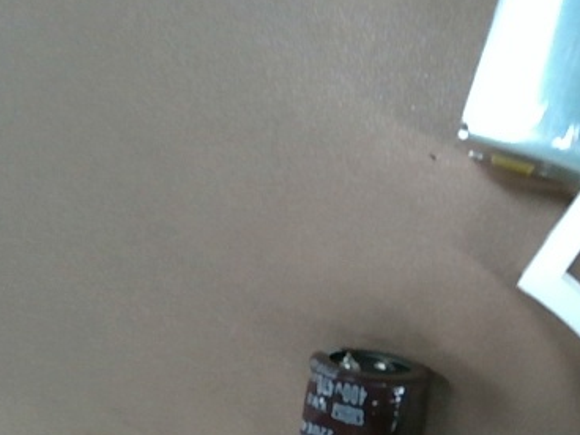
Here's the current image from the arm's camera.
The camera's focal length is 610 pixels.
Question: The spot at (451, 178) vs the spot at (175, 2): is the first one nearer the camera?
Answer: yes

Question: Work out whether the spot at (16, 115) or the spot at (375, 281) is the more distant one.
Answer: the spot at (16, 115)

Question: From the camera's point of view, which is nearer: the spot at (43, 415) or the spot at (438, 230)?
Answer: the spot at (438, 230)

